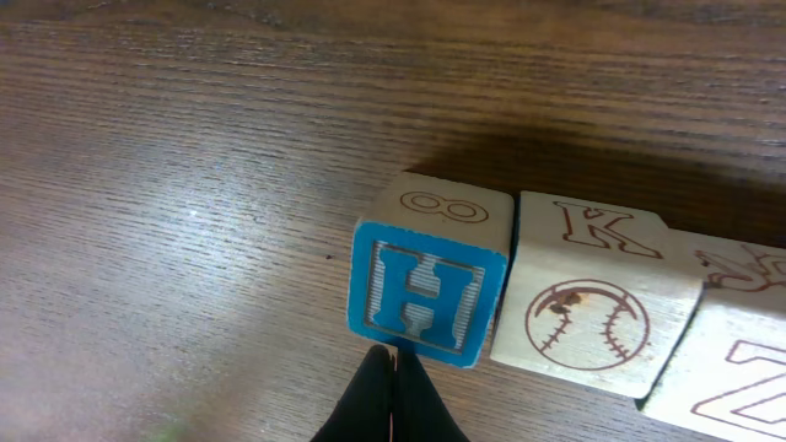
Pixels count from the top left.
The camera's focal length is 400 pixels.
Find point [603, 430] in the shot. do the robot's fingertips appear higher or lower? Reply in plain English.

In the shot, the robot's fingertips appear higher than point [603, 430].

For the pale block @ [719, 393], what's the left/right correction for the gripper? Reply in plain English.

The TCP must translate sideways to align with the pale block @ [719, 393], by 60 mm right.

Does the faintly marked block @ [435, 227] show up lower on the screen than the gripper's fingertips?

No.

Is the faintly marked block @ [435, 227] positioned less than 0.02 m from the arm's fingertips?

no

